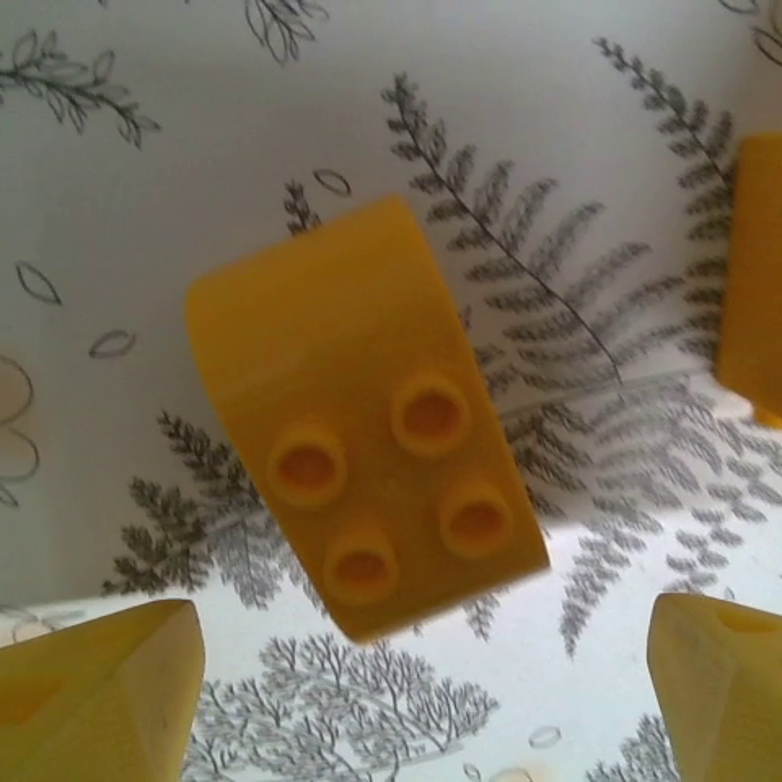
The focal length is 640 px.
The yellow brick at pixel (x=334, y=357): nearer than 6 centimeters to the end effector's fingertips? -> Yep.
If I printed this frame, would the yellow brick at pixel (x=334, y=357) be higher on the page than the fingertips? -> Yep.
